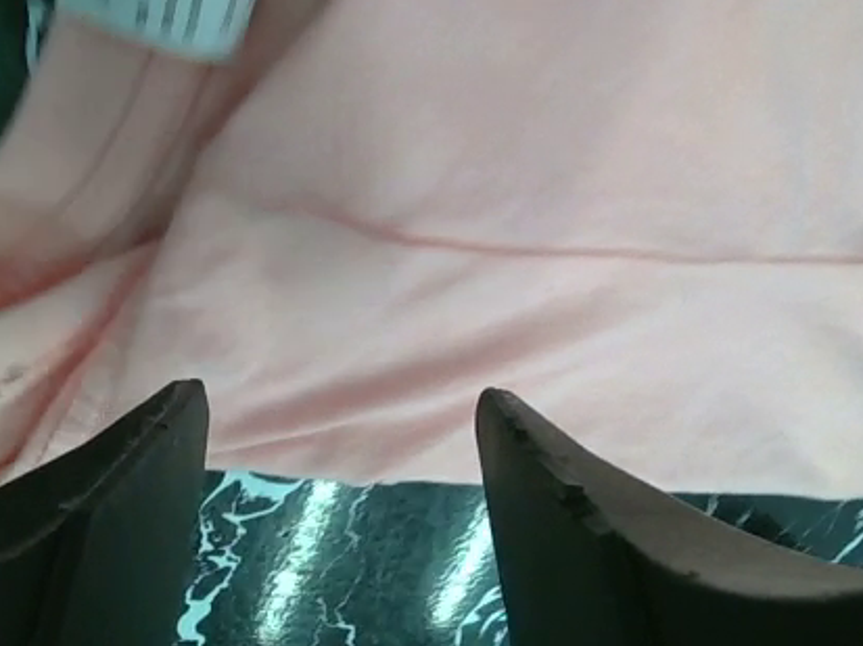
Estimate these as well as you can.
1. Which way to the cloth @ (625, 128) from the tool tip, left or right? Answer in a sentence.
Aligning the TCP with the cloth @ (625, 128) requires a shift to the right.
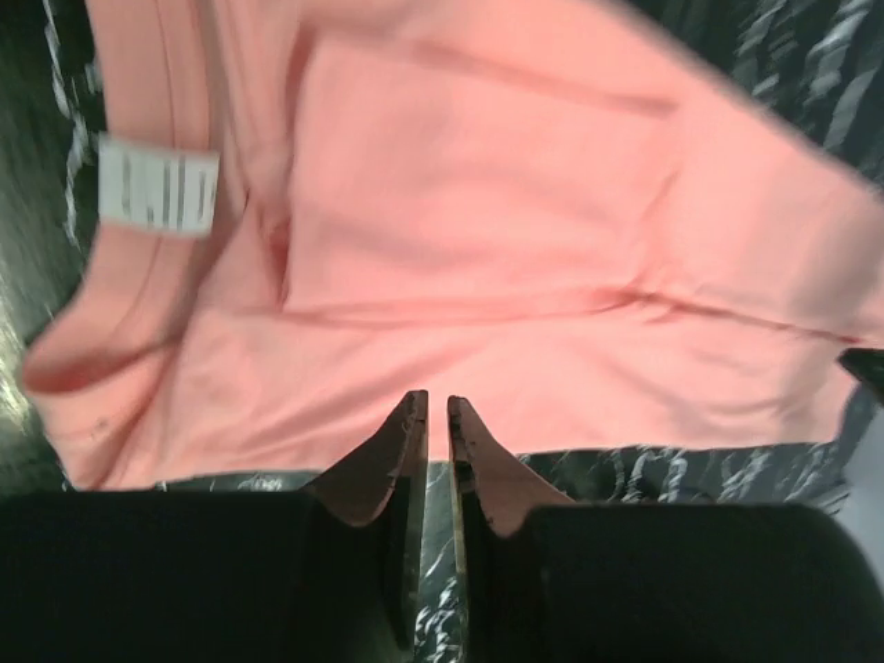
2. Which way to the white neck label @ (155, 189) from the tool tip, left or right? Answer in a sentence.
Aligning the TCP with the white neck label @ (155, 189) requires a shift to the left.
